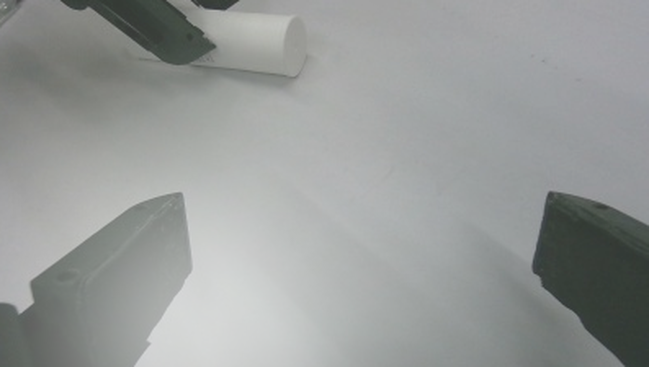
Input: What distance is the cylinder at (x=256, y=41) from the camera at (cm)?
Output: 14.4cm
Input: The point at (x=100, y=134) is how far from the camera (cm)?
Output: 16.0cm
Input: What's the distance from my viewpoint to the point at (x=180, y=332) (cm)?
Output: 11.7cm
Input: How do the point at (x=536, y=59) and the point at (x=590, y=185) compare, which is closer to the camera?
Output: The point at (x=590, y=185)
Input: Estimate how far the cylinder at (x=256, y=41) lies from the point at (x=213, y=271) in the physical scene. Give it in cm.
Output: 9.2cm
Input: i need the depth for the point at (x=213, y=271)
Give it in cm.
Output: 12.4cm
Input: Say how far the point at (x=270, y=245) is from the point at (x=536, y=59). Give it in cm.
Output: 13.1cm
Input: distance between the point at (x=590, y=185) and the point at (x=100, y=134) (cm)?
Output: 19.7cm
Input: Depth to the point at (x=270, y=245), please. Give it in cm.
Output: 12.5cm
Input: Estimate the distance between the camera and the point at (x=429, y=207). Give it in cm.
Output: 12.3cm
